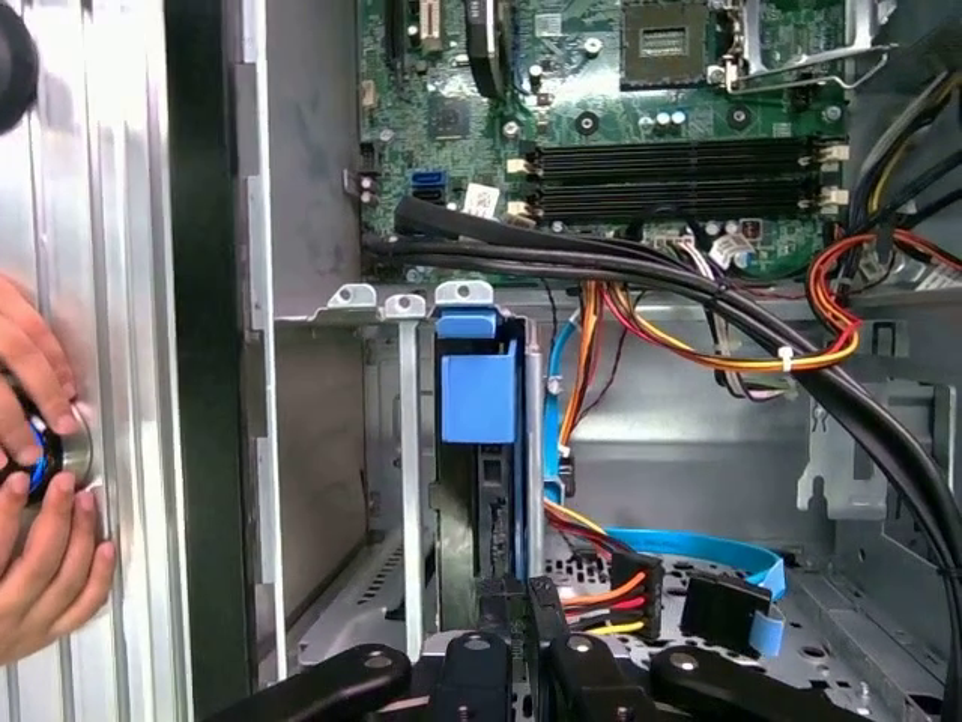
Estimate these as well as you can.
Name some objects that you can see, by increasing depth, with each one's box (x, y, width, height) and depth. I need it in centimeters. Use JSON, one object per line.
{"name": "orange and red wire", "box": [546, 504, 100, 114], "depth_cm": 17.5}
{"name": "black power connector", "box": [610, 554, 54, 87], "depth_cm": 18.3}
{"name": "black cable bundle", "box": [368, 199, 594, 521], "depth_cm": 24.4}
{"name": "orange and red wire", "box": [600, 230, 362, 143], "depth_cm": 24.4}
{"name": "blue flat cable", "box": [543, 320, 34, 182], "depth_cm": 25.5}
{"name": "black memory slot", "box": [529, 138, 289, 46], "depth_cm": 28.9}
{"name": "black memory slot", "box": [537, 179, 279, 44], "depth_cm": 29.0}
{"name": "black cable bundle", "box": [902, 188, 60, 42], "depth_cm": 29.0}
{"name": "green motherboard", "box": [358, 0, 488, 280], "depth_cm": 30.3}

